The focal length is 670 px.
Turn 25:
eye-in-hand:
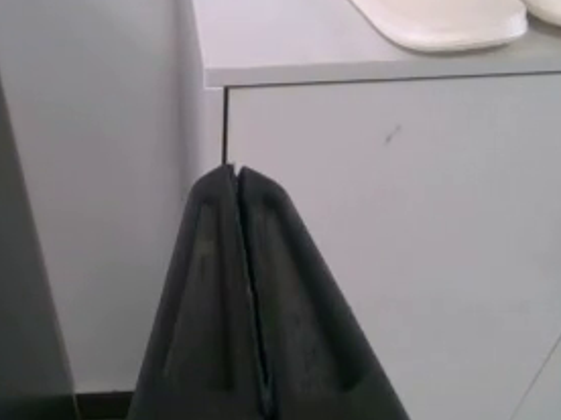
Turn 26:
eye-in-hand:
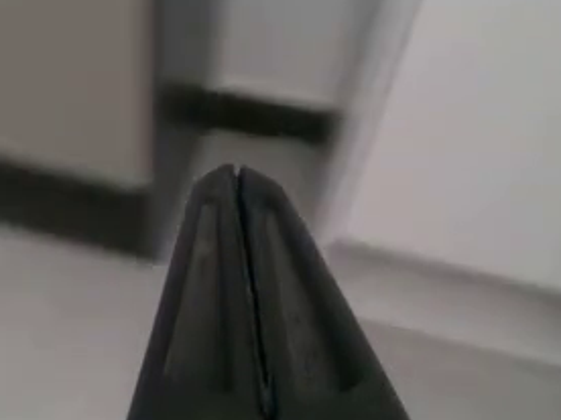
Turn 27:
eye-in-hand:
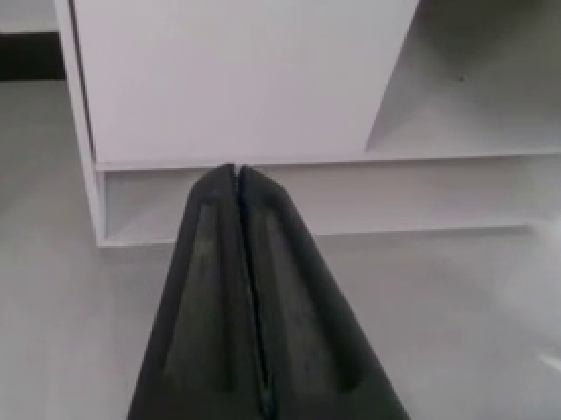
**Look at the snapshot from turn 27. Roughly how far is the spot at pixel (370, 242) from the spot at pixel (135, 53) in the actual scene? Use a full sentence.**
The direct distance between the spot at pixel (370, 242) and the spot at pixel (135, 53) works out to 34.9 cm.

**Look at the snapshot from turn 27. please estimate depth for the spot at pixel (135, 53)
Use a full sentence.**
Judging by eye, the spot at pixel (135, 53) is 46.5 cm from the camera.

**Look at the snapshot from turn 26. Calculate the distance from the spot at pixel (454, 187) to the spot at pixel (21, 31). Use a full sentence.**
The distance separating the spot at pixel (454, 187) and the spot at pixel (21, 31) is roughly 37.0 cm.

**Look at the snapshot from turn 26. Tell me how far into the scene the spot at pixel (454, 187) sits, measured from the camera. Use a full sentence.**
The depth of the spot at pixel (454, 187) is 57.1 cm.

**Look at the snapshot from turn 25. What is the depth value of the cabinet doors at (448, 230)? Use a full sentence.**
The cabinet doors at (448, 230) lie at roughly 42.2 cm from the camera.

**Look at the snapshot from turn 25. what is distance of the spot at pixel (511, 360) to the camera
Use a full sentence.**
Measured from the camera, the spot at pixel (511, 360) is 52.1 cm away.

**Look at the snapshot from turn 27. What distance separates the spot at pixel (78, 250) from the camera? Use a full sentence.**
The spot at pixel (78, 250) has a depth from the camera of 65.0 cm.

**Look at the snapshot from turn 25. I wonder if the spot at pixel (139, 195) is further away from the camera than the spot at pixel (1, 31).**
Yep.

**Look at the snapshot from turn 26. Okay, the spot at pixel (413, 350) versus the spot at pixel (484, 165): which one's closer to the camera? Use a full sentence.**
Checking the spot at pixel (413, 350) against the spot at pixel (484, 165), the one with less depth is the spot at pixel (484, 165).

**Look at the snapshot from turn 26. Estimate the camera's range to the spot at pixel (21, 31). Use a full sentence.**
From the lens, the spot at pixel (21, 31) is about 49.6 cm away.

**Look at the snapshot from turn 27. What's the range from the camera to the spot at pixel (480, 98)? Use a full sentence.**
The scene depth at the spot at pixel (480, 98) is 64.8 cm.

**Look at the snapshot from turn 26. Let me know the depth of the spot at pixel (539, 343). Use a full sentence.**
Judging by eye, the spot at pixel (539, 343) is 74.3 cm from the camera.

